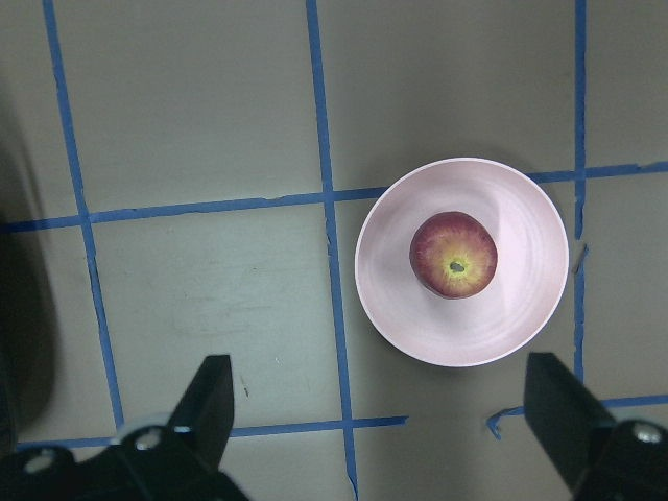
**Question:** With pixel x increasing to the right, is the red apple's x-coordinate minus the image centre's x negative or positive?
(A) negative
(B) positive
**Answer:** (B) positive

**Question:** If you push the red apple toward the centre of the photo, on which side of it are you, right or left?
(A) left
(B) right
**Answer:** (B) right

